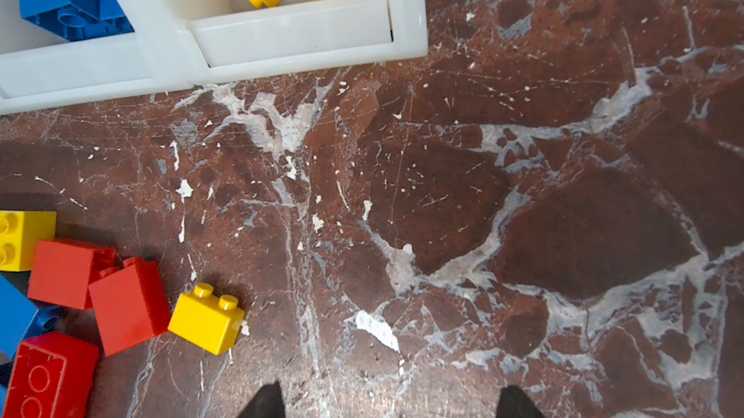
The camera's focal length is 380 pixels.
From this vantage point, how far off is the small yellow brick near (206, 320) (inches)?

7.7 in

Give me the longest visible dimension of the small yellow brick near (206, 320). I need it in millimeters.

35 mm

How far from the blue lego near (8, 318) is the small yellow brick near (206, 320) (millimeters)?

124 mm

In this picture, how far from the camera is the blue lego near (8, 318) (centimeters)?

21.6 cm

